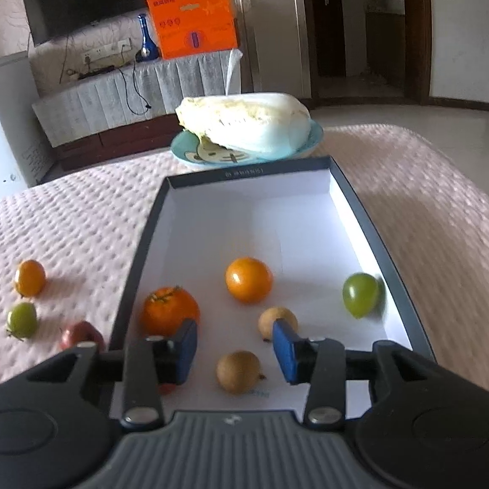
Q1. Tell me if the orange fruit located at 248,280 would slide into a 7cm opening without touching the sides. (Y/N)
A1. Y.

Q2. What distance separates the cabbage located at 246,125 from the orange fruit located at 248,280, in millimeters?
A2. 223

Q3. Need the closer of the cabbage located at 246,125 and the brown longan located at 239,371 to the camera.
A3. brown longan

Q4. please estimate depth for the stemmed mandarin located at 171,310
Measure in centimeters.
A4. 19.0

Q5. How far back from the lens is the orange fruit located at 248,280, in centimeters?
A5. 20.6

